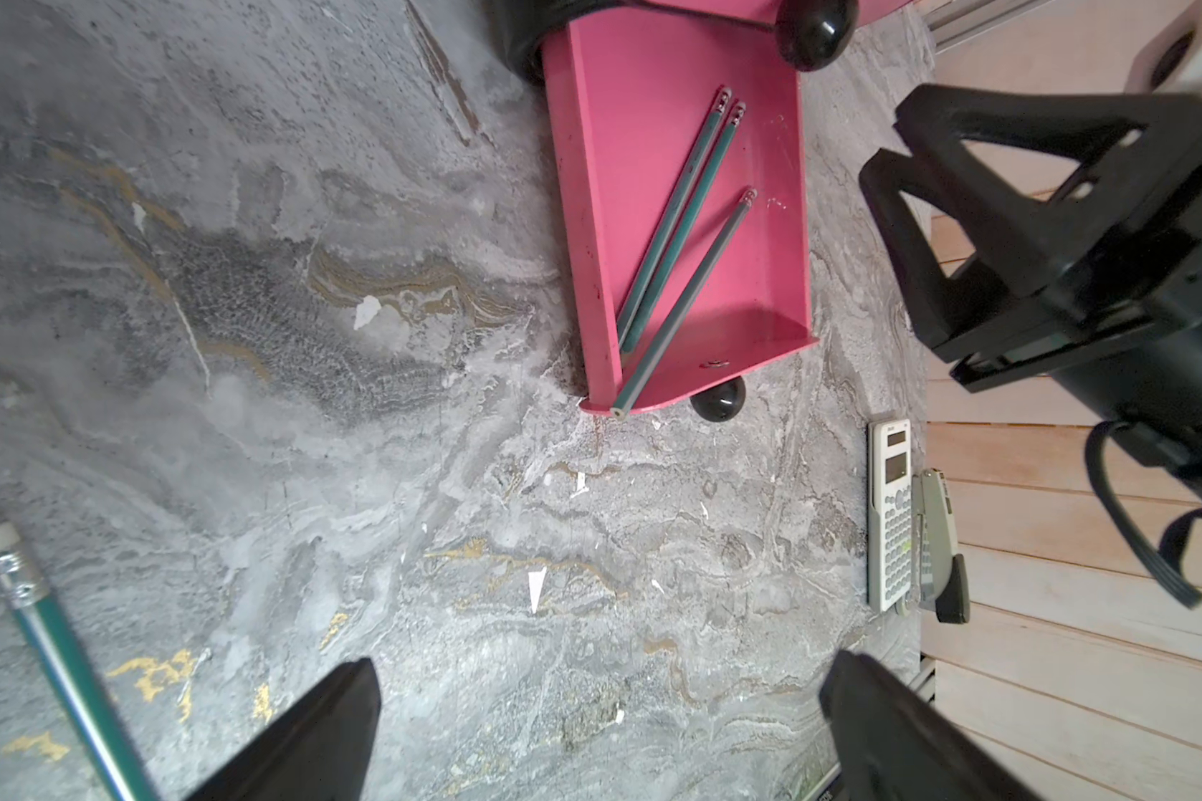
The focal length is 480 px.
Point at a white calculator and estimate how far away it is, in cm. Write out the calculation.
Pixel: (890, 435)
Edges: (890, 421), (890, 605)
Size in pixels = 605 - 421 = 184 px
Physical size ≈ 16.7 cm
Depth = focal length · physical size / size in pixels = 480 · 16.7 / 184 = 43.6 cm
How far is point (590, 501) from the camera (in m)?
0.239
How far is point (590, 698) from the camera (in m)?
0.242
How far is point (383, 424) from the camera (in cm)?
17.6
